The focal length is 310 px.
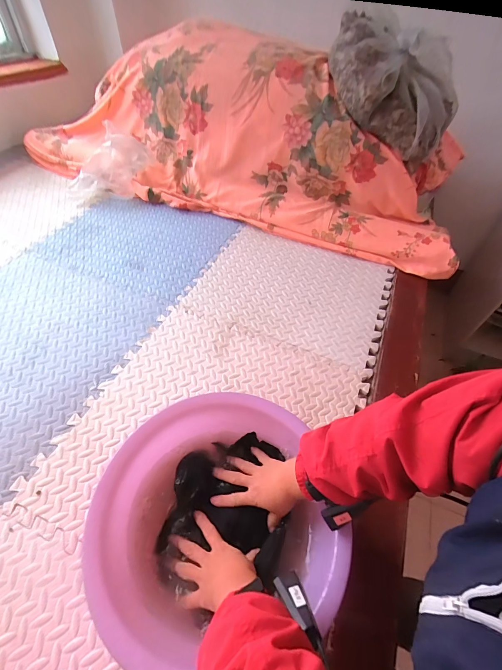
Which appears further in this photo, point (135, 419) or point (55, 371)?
point (55, 371)

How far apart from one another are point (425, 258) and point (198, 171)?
35.34 inches

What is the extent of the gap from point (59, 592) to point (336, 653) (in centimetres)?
43.1

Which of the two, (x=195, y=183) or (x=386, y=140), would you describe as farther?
(x=195, y=183)

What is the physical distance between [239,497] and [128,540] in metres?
0.186

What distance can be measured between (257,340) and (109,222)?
774 mm

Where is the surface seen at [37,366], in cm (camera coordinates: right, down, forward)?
(-51.1, 7.5, 73.7)

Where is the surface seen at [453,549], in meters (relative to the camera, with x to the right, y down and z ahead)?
(0.178, 0.189, 0.271)

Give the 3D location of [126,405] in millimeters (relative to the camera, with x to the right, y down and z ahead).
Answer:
(-276, 157, 683)

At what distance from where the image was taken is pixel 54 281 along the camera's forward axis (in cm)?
93.6

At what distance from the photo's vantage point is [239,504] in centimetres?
53.7

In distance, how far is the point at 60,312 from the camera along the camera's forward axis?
2.794 ft

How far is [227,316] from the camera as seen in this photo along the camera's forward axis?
2.862 feet

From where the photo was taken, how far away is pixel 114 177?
1.198 meters

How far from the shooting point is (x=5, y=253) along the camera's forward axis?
1017 mm

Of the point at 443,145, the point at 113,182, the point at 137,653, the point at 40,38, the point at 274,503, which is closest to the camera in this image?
the point at 137,653

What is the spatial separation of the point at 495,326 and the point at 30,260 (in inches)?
78.44

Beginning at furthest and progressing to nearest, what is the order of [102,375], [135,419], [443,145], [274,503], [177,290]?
[443,145] > [177,290] > [102,375] > [135,419] > [274,503]

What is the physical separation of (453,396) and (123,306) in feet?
2.692

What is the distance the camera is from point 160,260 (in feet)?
3.398

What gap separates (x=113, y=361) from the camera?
2.489 feet

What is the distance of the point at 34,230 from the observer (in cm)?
109.5

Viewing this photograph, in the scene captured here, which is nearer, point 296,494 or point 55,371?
point 296,494
